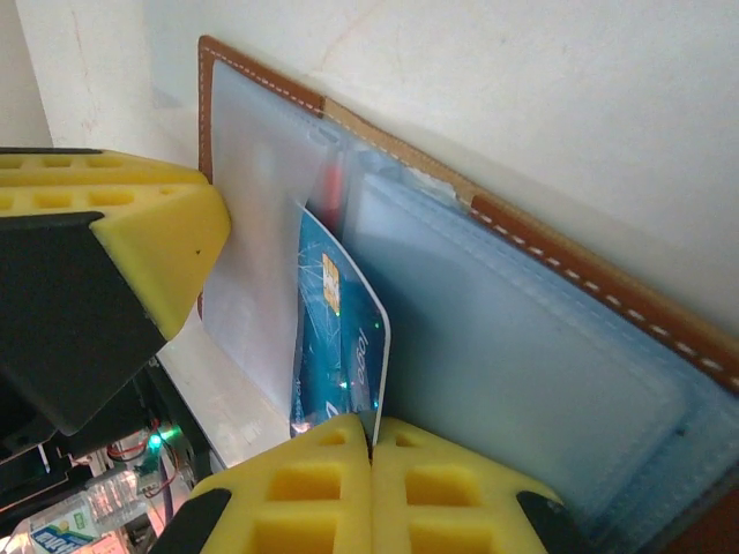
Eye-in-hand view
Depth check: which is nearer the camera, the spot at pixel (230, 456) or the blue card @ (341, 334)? The blue card @ (341, 334), by the look of it.
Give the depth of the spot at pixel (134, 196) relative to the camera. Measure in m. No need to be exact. Close to 0.11 meters.
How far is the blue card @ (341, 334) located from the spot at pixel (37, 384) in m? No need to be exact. Straight line: 0.07 meters.
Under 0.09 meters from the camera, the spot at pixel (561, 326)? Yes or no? yes
